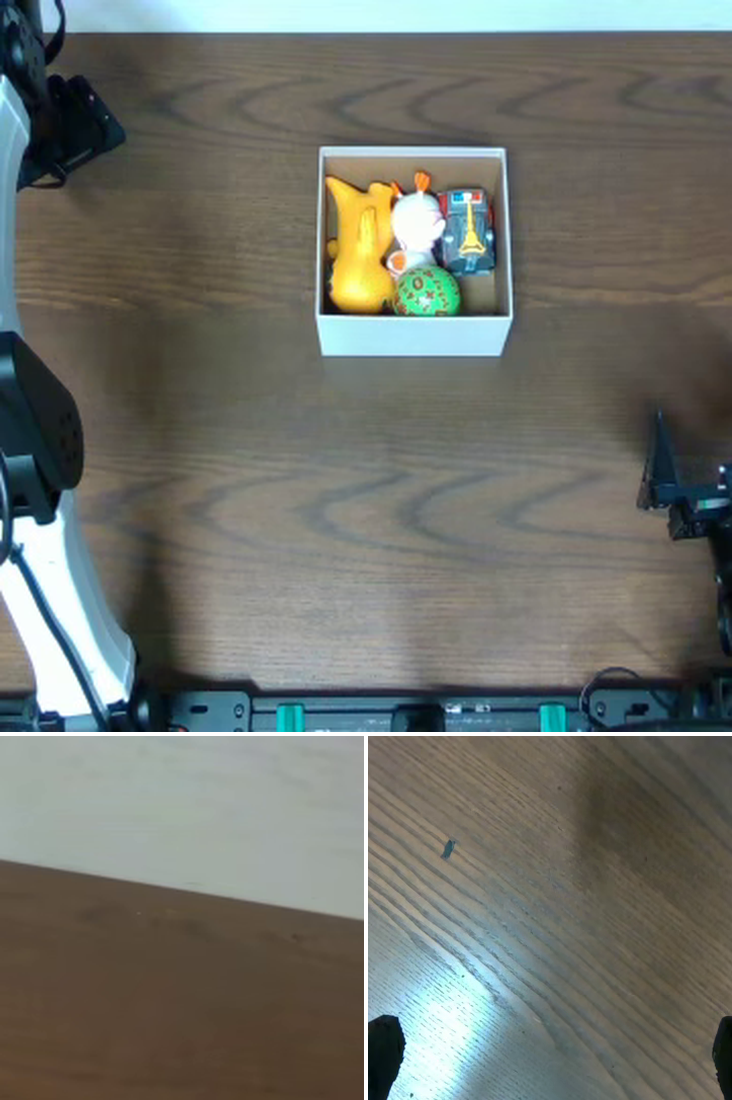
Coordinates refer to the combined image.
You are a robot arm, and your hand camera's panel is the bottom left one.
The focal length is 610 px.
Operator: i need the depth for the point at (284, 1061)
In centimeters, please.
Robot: 41.8
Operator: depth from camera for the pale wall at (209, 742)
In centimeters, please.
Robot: 57.0
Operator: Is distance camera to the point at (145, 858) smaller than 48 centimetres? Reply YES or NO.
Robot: NO
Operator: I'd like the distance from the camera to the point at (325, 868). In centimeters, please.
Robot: 63.5
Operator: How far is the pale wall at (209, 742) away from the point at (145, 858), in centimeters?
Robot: 12.4
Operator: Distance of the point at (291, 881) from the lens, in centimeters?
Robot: 63.9
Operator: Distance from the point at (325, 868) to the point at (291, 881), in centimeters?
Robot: 3.3
